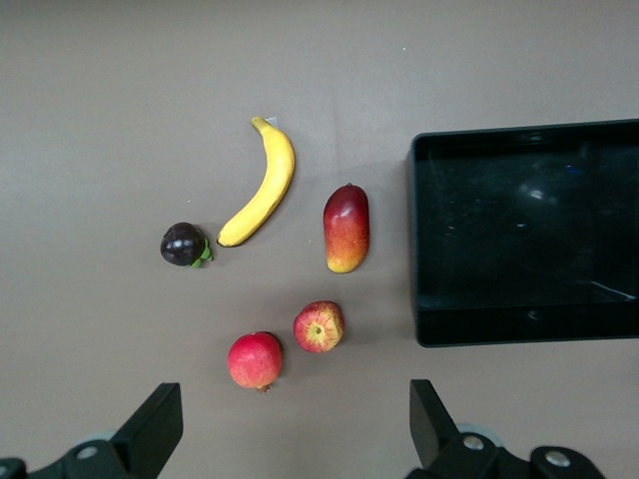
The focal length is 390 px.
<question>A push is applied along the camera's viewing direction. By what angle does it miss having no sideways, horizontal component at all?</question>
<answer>8°</answer>
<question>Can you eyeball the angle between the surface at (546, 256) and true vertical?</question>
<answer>89°</answer>
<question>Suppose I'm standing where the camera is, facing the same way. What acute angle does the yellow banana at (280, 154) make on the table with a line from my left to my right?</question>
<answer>73°</answer>
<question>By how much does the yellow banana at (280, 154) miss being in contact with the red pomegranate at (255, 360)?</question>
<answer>0.127m</answer>
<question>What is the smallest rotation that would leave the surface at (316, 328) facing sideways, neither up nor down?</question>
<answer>85°</answer>
